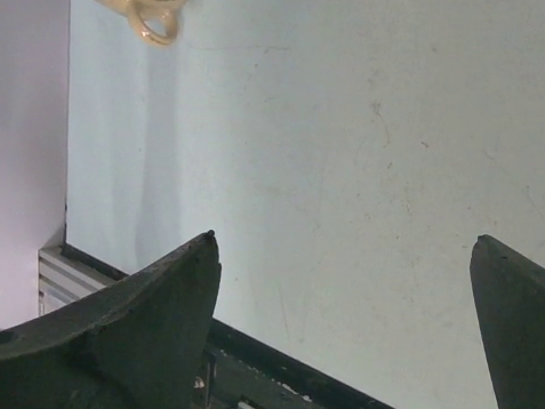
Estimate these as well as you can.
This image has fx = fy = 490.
please estimate depth for the spot at pixel (272, 191)
No need to be exact. Say it as you would aloud.
Answer:
Fifty-one centimetres
I'd like the distance from the camera to the spot at pixel (54, 367). No need to be exact. Say it as you would aloud.
Answer:
Seven centimetres
What's the z-distance of the spot at pixel (216, 165) from the camera? No need to be exact. Say it as you would aloud.
Answer:
Fifty-six centimetres
